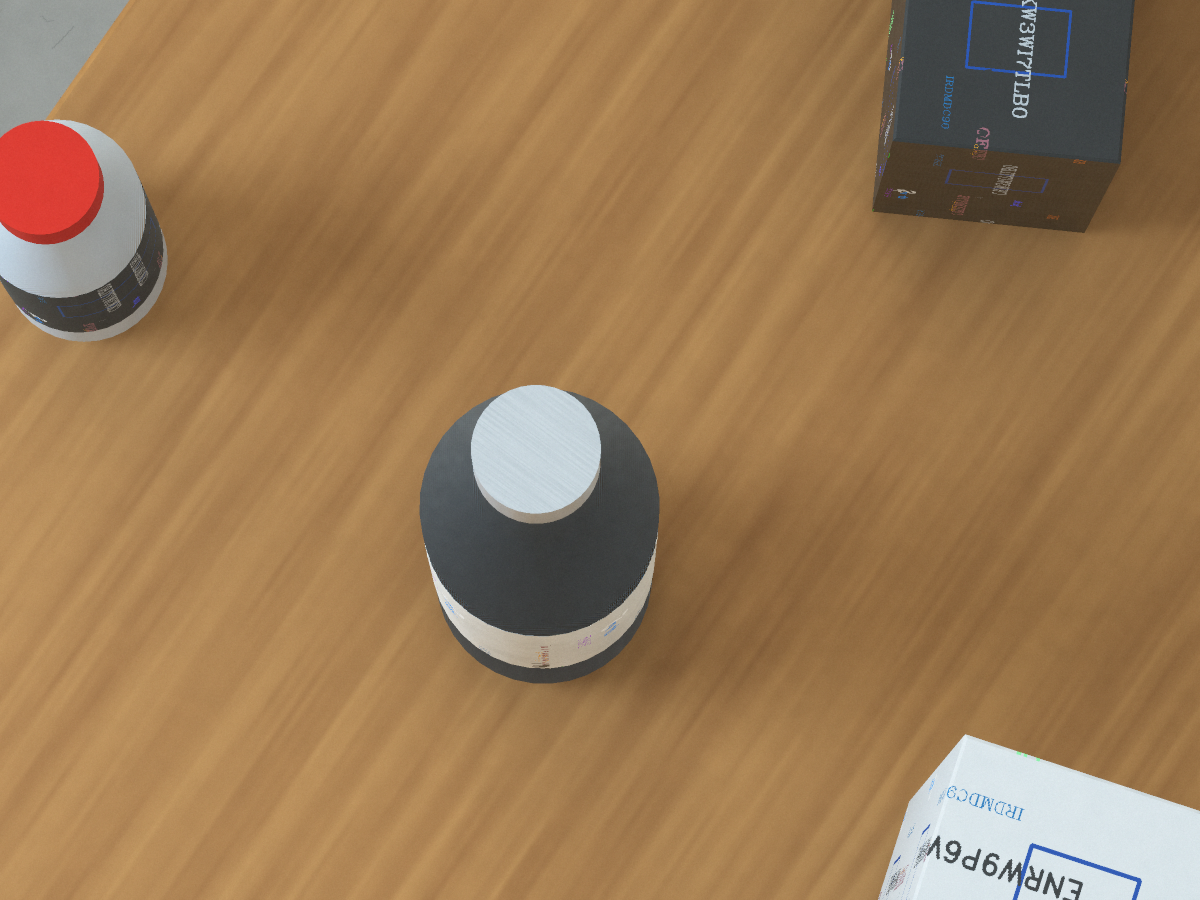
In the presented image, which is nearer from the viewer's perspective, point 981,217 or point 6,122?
point 981,217

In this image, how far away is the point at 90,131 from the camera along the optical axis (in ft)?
4.17

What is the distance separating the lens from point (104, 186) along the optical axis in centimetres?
125.4

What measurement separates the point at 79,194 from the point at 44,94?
884 millimetres

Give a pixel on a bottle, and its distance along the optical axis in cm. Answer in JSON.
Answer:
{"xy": [76, 231], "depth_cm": 124.4}

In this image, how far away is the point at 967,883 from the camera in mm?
1125

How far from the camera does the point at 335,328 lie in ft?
4.41

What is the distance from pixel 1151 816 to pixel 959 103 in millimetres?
224

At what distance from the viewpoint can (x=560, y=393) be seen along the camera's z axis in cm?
110.9

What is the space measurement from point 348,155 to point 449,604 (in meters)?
0.17

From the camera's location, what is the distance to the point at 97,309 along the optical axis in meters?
1.30

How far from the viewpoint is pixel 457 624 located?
1.28m

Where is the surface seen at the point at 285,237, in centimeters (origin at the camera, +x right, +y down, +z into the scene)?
(-8.8, -6.0, 134.9)

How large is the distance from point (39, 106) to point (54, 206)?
88.3 cm

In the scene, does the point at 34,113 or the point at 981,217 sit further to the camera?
the point at 34,113

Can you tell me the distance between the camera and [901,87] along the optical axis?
1.26 m

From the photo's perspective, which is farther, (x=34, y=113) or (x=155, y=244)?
(x=34, y=113)

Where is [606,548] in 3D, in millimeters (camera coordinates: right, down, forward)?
(2, 24, 1173)
